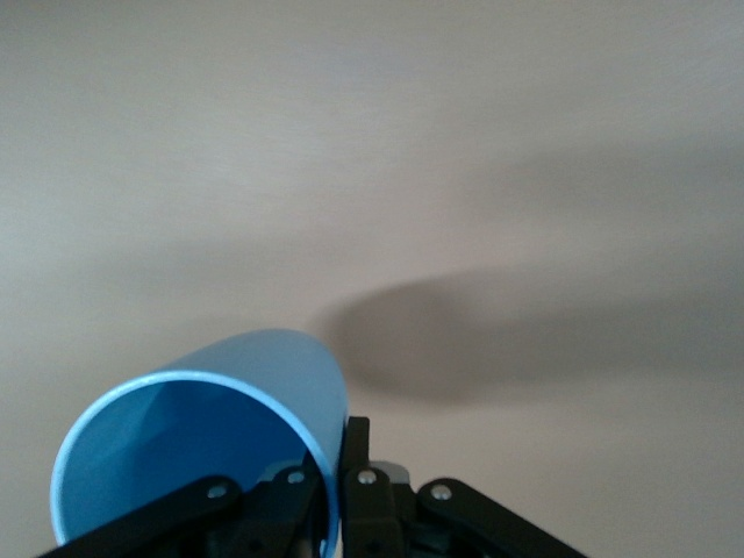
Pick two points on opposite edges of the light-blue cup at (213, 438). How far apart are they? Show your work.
True size ≈ 7.6 cm
Edges: (70, 431), (340, 445)
Size in the image = √((340 - 70)² + (445 - 431)²) = 270 px
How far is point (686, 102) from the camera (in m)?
0.195
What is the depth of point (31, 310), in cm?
30.3
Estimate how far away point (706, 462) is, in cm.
23.6
